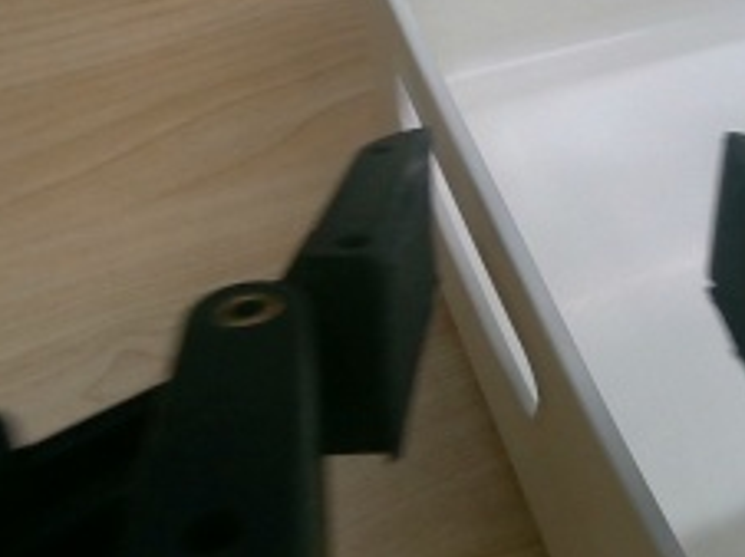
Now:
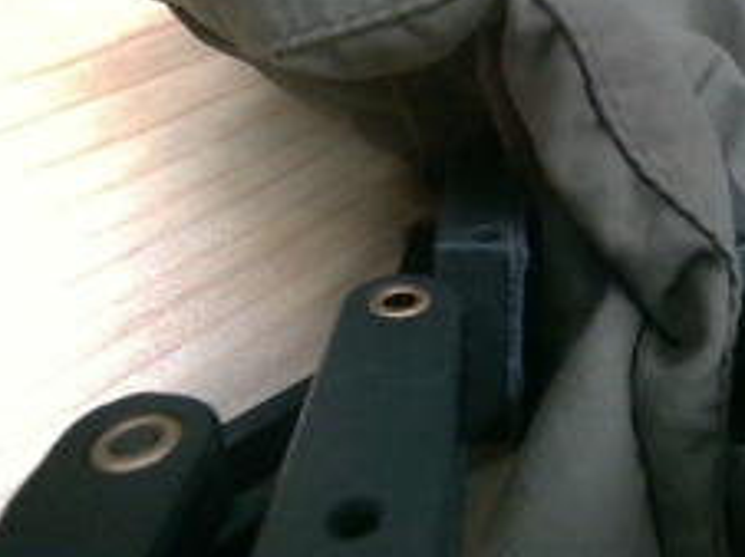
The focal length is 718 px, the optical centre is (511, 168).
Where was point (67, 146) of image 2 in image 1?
out of view
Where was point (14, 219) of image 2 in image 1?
out of view
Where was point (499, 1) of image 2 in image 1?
out of view
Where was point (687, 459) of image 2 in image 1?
out of view
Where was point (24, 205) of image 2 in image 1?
out of view
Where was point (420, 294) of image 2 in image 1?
on the gripper
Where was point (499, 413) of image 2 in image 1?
on the gripper
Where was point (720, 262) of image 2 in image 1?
moved
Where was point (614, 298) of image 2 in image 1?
out of view
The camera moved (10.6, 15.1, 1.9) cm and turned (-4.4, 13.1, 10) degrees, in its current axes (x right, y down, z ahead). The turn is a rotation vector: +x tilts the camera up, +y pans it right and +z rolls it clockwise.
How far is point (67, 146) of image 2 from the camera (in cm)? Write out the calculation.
In image 1: out of view, so can't triangulate
Estimated depth ≈ 11.2 cm
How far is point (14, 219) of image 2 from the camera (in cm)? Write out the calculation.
In image 1: out of view, so can't triangulate
Estimated depth ≈ 10.5 cm
